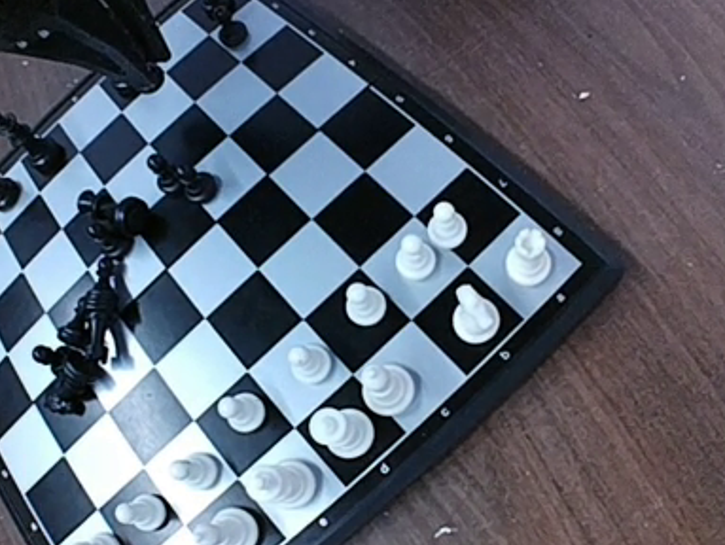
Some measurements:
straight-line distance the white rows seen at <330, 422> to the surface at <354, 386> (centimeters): 1.9
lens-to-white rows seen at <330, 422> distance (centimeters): 23.9
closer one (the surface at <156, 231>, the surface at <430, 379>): surface at <430, 379>
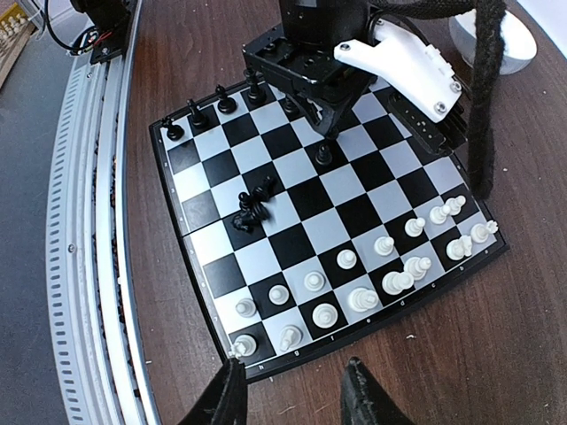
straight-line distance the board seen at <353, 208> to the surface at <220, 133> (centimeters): 15.0
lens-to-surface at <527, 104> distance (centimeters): 29.3
